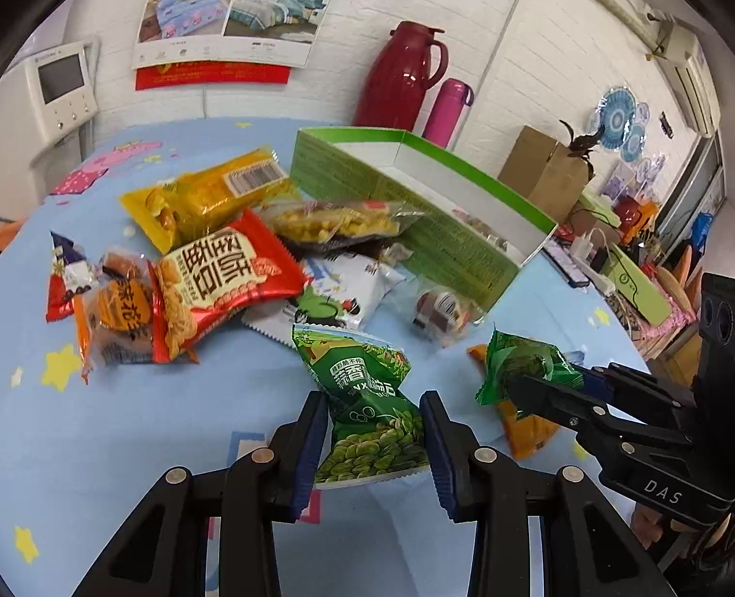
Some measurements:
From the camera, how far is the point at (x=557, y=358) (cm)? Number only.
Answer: 13.7
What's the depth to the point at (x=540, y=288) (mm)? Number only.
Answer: 334
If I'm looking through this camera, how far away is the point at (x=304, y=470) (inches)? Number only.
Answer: 2.9
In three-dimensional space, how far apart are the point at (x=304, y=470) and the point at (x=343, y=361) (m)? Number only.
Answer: 0.047
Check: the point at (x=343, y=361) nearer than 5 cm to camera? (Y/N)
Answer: N
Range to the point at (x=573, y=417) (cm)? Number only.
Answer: 10.5
